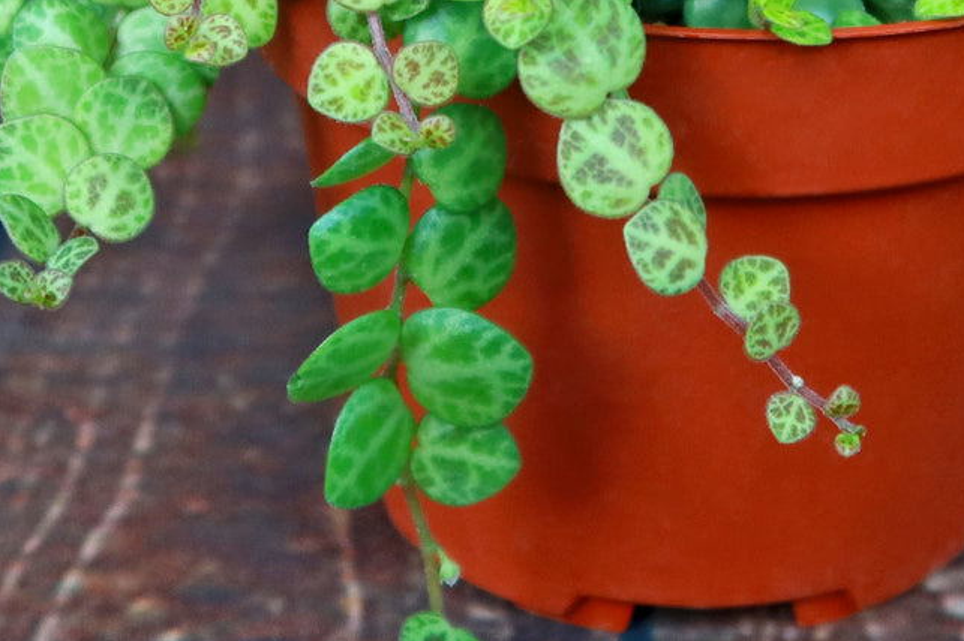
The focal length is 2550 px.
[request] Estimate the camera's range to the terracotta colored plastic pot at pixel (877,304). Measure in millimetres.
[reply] 376 mm from the camera.
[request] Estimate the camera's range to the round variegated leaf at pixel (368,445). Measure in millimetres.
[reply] 330 mm from the camera.
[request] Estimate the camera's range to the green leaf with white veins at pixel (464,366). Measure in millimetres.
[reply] 334 mm from the camera.
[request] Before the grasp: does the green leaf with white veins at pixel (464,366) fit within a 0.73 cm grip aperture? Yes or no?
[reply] no
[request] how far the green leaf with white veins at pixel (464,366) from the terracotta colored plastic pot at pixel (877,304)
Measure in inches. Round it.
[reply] Around 3 in, point to point.
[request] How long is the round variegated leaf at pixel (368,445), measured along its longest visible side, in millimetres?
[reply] I make the round variegated leaf at pixel (368,445) about 17 mm.
